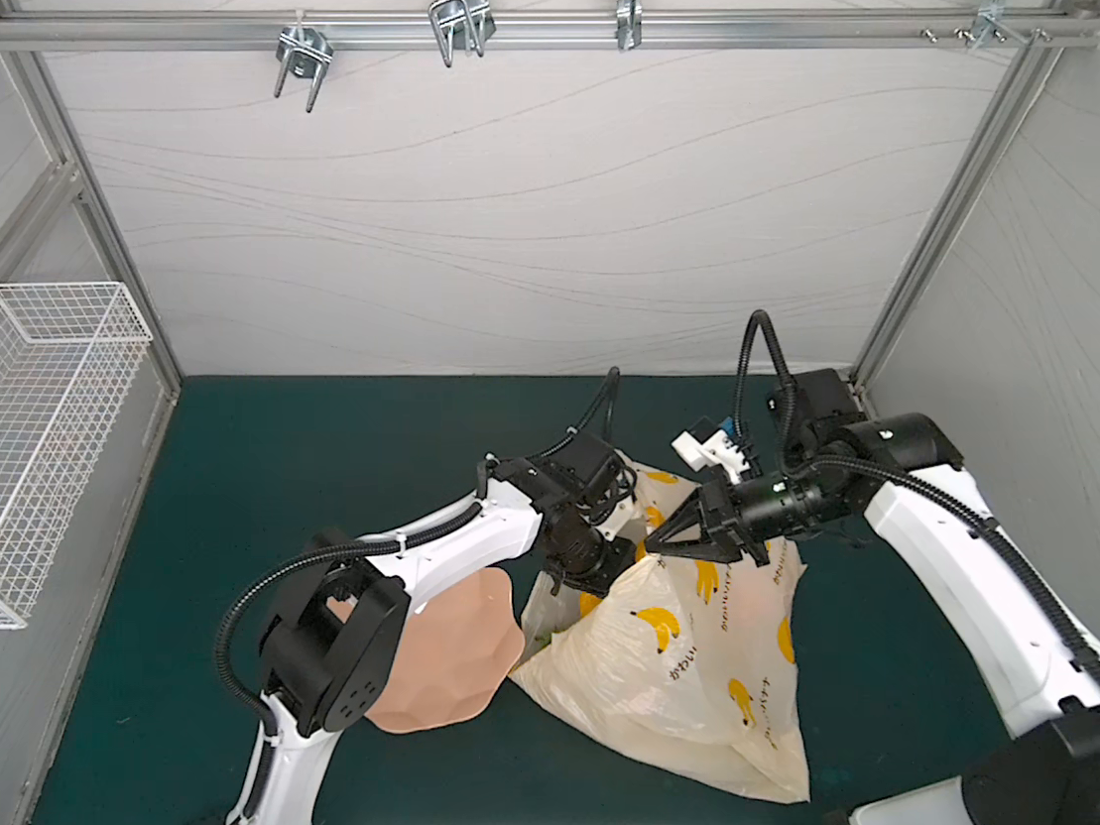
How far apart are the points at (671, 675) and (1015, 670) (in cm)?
31.4
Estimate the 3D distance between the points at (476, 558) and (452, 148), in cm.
59.5
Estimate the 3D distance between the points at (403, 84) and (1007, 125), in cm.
76.3
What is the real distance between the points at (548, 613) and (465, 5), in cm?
72.1
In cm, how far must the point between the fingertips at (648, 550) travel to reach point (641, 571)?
2.4
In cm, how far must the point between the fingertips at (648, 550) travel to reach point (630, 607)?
5.9
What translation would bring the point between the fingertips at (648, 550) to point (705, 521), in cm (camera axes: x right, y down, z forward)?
3.5, -3.8, -7.5
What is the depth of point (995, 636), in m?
0.468
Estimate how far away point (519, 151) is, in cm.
96.1
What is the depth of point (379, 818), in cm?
80.1
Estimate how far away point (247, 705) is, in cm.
52.8
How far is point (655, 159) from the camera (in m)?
0.971
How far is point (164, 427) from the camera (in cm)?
121.0
